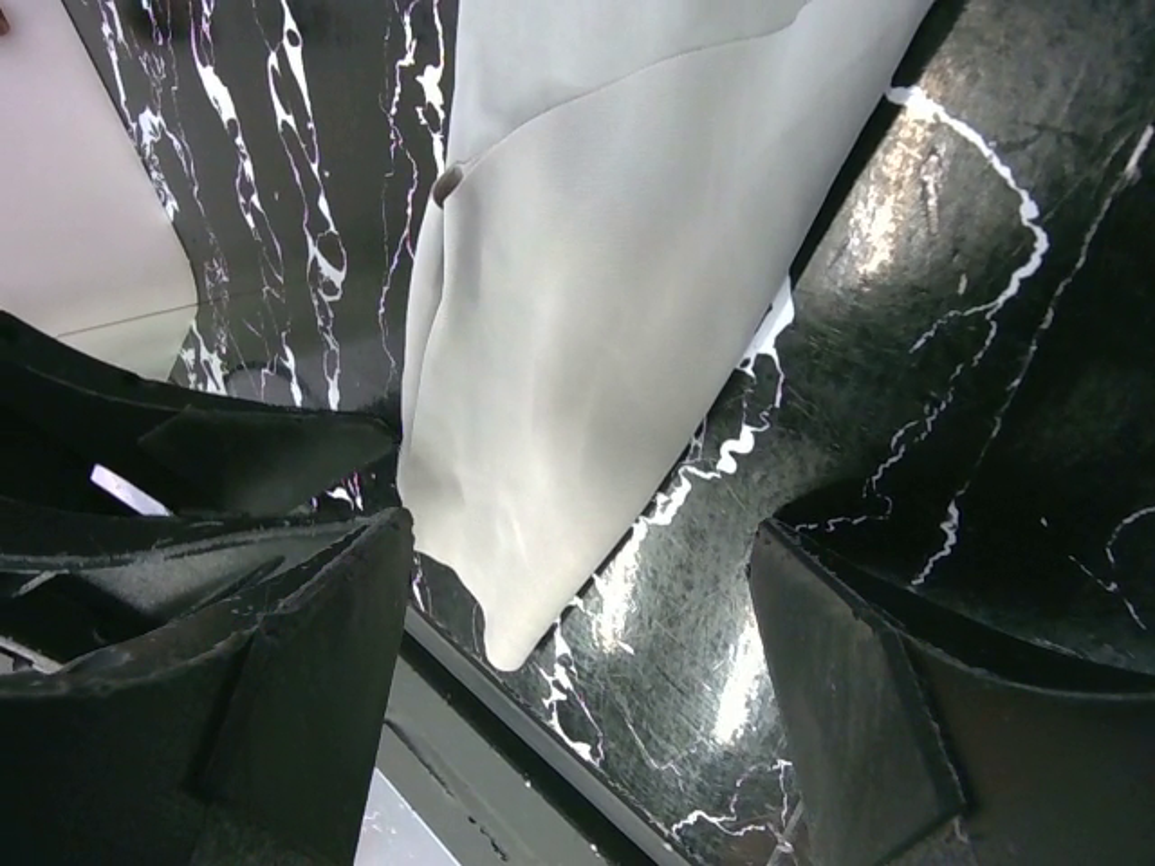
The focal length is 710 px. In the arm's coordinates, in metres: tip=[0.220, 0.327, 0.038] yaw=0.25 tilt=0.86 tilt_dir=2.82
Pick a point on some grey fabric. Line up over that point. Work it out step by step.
Grey fabric: pixel (646, 152)
Spot straight below the gripper: (645, 493)
Offset right in the image ~ 0.001 m
Offset up in the image ~ 0.074 m
Image right, in the arm's axes = (cos(yaw), sin(yaw)) = (cos(0.25), sin(0.25)) = (0.969, 0.247)
Image up, in the arm's axes = (-sin(yaw), cos(yaw)) = (-0.247, 0.969)
Move = offset right * image right + offset up * image up = 0.001 * (0.969, 0.247) + 0.074 * (-0.247, 0.969) = (-0.017, 0.072) m
Target = tip + move = (0.220, 0.327) + (-0.017, 0.072) = (0.203, 0.399) m
Distance to move = sqrt((-0.017)**2 + 0.072**2) = 0.074 m
Already lined up (within 0.02 m)? 0.074 >= 0.02, so no
